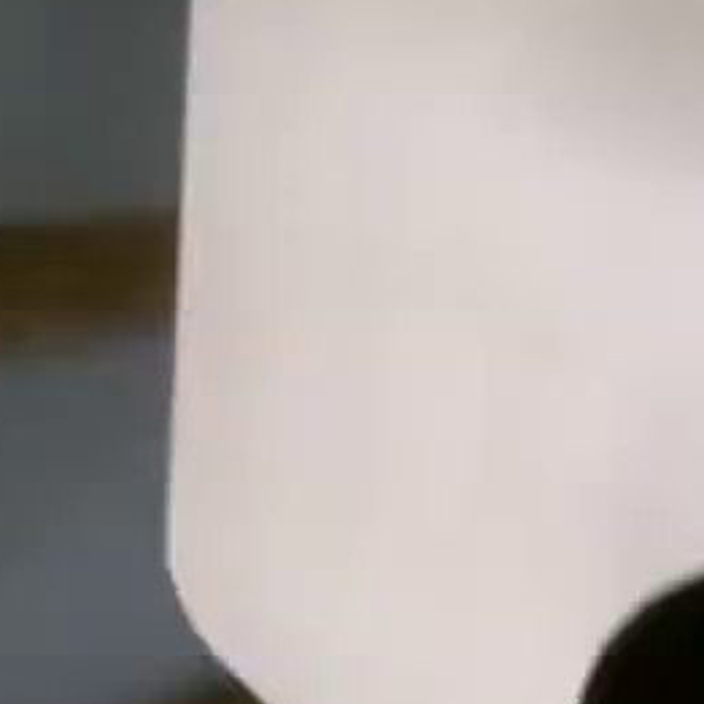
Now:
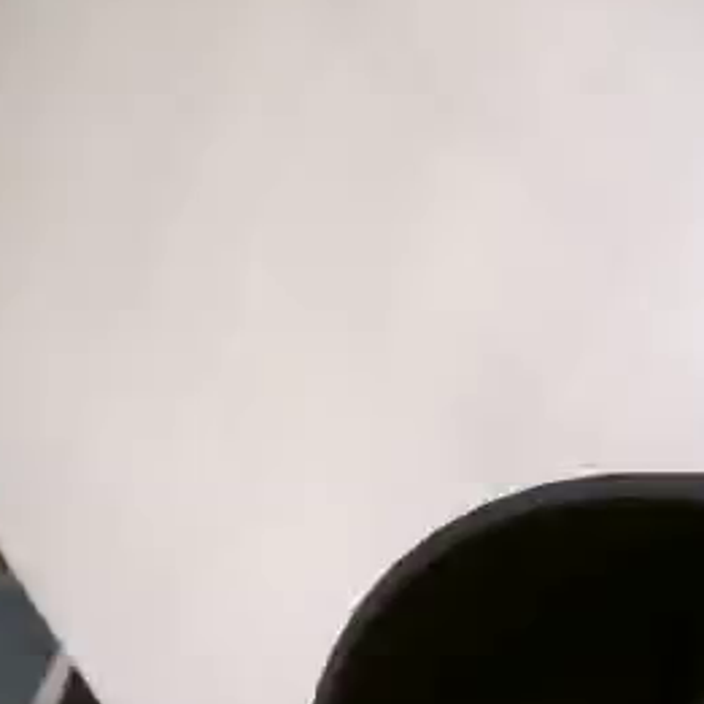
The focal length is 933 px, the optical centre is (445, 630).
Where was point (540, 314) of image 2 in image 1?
[558, 281]
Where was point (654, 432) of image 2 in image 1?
[665, 354]
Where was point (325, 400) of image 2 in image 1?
[400, 391]
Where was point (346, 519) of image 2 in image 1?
[435, 484]
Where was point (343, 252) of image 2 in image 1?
[394, 269]
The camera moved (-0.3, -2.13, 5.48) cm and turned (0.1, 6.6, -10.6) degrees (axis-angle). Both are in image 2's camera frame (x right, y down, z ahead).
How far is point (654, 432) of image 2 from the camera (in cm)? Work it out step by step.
Match in image 1: (665, 354)
Lens distortion: small
With the camera's turn undone = (665, 354) rotated by (-0.1, -6.6, 10.6) degrees = (600, 396)
Disparity in x = 600 - 654 = -54 px
Pixels from centre = 600 - 445 = 155 px
Depth = (focal length · move right - pixels from centre · move ahead) / disparity = (933 · (-0.3) - 155 · 5.48) / (-54) = (-279.9 - 849.4) / (-54) = -1129.3 / (-54) = 20.9 cm
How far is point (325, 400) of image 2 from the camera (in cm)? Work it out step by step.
Match in image 1: (400, 391)
Lens distortion: small
With the camera's turn undone = (400, 391) rotated by (-0.1, -6.6, 10.6) degrees = (337, 376)
Disparity in y = 376 - 400 = -24 px
Pixels from centre = 376 - 630 = -254 px
Depth = (focal length · move down - pixels from centre · move ahead) / disparity = (933 · (-2.13) - (-254) · 5.48) / (-24) = (-1987.29 - (-1391.92)) / (-24) = -595.37 / (-24) = 24.8 cm
